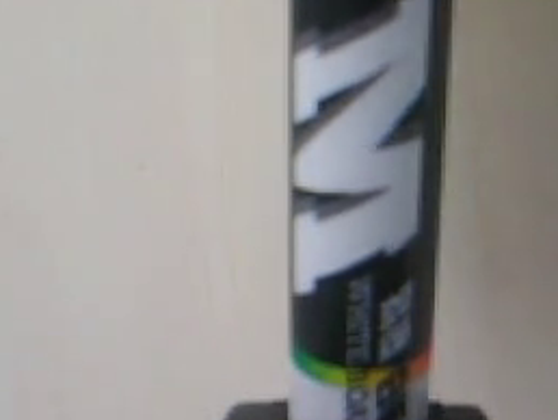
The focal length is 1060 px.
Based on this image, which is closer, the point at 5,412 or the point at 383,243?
the point at 383,243

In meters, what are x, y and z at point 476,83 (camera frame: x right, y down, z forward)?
(0.031, -0.020, 0.164)

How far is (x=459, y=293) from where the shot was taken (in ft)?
0.575

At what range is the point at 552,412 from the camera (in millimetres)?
170

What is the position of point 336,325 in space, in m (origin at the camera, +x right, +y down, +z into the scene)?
(0.005, 0.010, 0.091)

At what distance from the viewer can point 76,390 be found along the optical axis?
25.0cm

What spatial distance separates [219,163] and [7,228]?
0.068 meters

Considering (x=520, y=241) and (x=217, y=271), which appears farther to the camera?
(x=217, y=271)

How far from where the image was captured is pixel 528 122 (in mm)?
161

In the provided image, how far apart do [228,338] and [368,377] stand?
126 mm

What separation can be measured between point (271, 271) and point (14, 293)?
0.256ft

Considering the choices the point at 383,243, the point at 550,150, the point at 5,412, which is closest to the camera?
the point at 383,243

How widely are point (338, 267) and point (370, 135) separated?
0.040 ft

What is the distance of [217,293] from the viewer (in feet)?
0.711

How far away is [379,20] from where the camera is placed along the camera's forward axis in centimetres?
8.0

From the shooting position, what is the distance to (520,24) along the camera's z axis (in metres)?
0.158

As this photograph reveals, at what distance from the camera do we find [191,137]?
21.2cm

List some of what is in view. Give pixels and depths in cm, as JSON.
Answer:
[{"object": "marker", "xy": [364, 163], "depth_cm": 8.5}]
